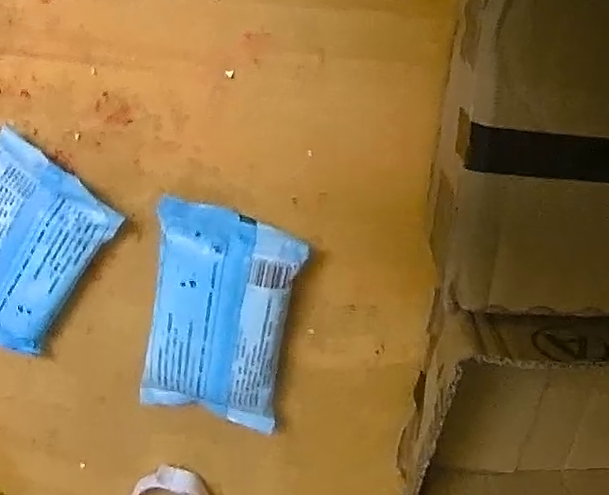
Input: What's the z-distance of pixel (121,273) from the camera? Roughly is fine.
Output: 35 cm
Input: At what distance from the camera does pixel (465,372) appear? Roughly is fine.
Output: 36 cm
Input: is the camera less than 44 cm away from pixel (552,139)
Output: yep
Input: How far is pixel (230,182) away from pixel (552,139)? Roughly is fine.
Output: 16 cm
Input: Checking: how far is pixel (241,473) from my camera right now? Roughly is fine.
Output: 40 cm
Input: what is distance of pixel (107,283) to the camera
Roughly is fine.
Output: 35 cm
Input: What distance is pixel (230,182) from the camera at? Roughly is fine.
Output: 33 cm
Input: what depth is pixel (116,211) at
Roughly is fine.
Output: 34 cm
